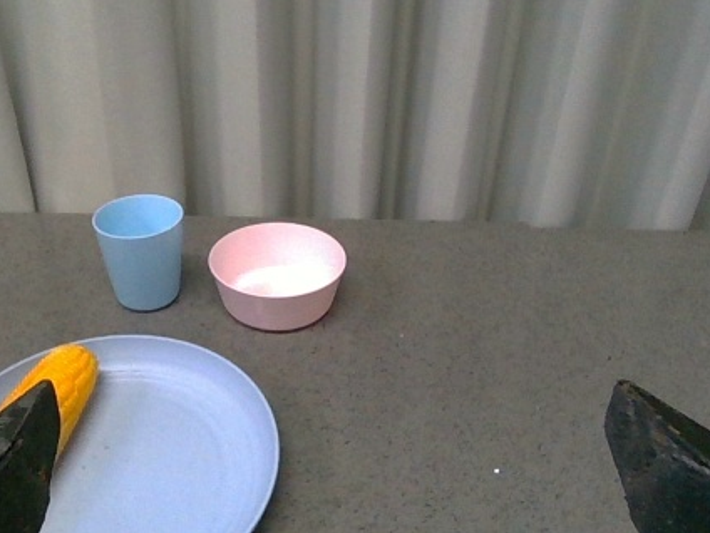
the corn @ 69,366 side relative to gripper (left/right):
Left.
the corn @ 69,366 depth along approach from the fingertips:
11.3 inches.
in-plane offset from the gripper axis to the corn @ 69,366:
Left: 5.8 inches, down: 9.3 inches.
